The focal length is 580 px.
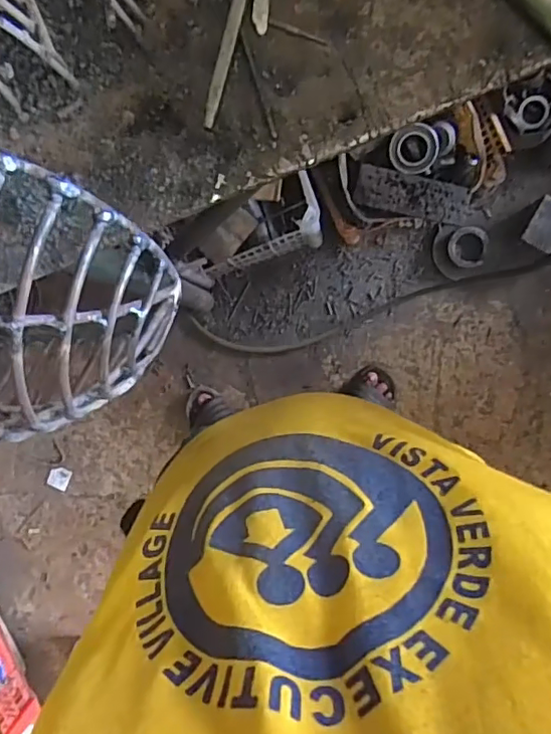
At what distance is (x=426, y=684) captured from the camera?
0.20 m

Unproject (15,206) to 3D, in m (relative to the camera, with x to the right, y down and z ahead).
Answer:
(-0.196, -0.121, 0.438)

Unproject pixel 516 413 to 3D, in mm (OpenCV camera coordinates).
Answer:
(524, 102, 1261)

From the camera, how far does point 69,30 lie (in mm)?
431

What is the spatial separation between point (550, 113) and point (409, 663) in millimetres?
1196

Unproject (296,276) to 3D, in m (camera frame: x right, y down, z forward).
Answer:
(0.046, -0.203, 1.291)

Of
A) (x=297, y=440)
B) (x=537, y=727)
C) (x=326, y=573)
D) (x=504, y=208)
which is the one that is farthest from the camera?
(x=504, y=208)

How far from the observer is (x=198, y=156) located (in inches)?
16.71

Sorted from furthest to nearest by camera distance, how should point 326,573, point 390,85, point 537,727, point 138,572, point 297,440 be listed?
point 390,85 > point 297,440 > point 138,572 > point 326,573 > point 537,727

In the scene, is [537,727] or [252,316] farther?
[252,316]

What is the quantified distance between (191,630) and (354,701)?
78mm

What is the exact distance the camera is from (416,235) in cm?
124.2

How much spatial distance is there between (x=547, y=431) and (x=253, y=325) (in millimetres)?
682

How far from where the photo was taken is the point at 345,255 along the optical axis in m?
1.26

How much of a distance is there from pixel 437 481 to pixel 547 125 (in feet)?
3.58

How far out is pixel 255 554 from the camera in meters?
0.26

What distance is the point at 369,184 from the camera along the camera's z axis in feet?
3.52

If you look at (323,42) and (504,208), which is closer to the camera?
(323,42)

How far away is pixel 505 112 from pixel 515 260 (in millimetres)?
283

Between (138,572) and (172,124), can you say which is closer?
(138,572)

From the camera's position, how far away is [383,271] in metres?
1.27

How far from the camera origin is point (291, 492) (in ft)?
0.97

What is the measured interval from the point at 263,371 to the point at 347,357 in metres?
0.19
